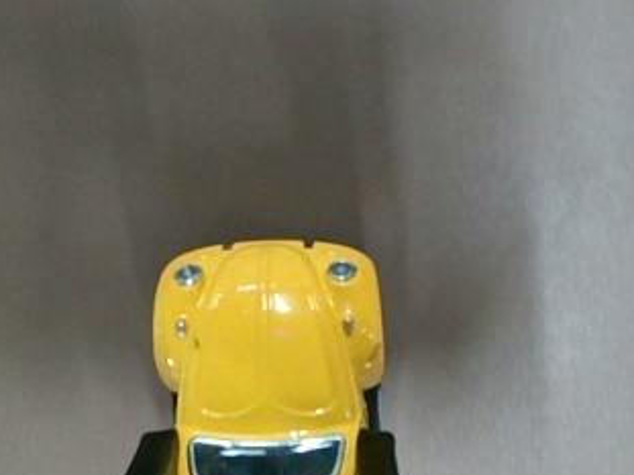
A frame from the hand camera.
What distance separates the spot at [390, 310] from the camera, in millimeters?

176 mm

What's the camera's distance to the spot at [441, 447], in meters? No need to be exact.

0.18 m

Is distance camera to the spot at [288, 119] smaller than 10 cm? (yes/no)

No

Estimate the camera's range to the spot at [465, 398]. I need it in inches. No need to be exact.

7 in

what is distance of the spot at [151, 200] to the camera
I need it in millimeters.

175 mm

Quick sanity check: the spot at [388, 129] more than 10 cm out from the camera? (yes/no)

Yes

